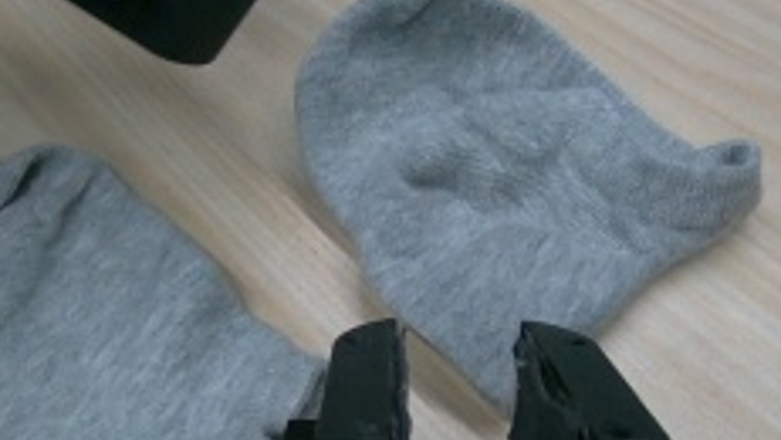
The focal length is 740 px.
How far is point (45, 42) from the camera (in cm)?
20.9
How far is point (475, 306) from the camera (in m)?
0.145
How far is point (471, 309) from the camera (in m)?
0.145
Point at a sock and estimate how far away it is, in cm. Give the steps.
Location: (518, 194)
Edges: (354, 8), (636, 290)
Span in pixels = sqrt((636 - 354)**2 + (290 - 8)**2) = 399 px
True span ~ 9.0 cm
Depth = focal length * true span / span in pixels = 740 * 9.0 / 399 = 16.7 cm
